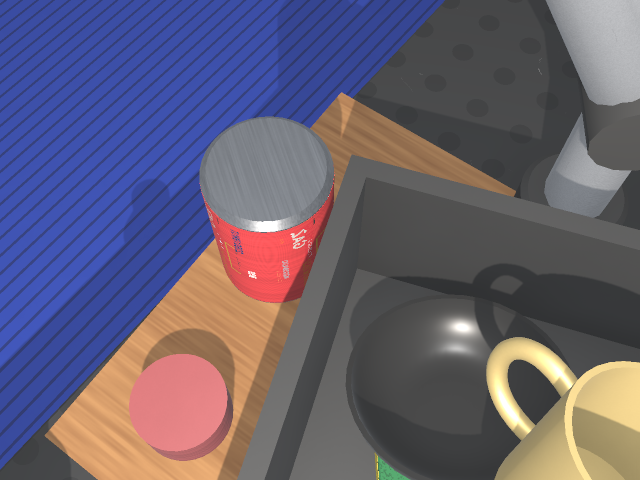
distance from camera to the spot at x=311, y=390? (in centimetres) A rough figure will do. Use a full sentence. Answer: The spot at x=311, y=390 sits 41 centimetres from the camera.
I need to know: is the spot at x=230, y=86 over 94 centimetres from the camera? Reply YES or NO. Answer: YES.
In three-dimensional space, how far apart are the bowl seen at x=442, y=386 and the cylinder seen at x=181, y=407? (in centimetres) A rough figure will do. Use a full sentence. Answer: The segment joining the bowl seen at x=442, y=386 and the cylinder seen at x=181, y=407 has a length of 15 centimetres.
